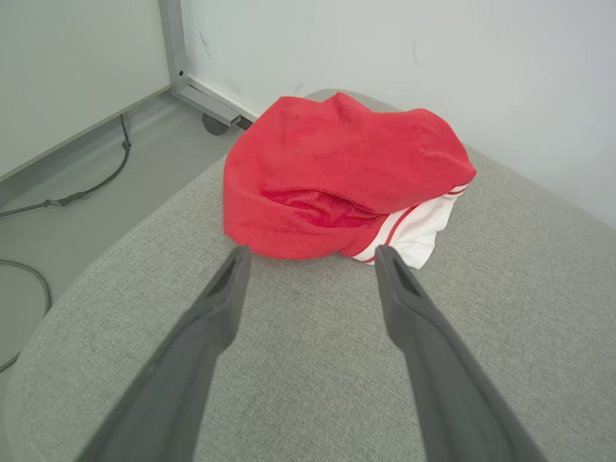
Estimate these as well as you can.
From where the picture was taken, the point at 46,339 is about 20.8 cm away.
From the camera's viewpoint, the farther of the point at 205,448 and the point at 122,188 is the point at 122,188.
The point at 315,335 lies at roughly 21.7 cm from the camera.
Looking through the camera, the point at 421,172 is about 24.3 cm away.
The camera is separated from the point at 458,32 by 43.4 cm.
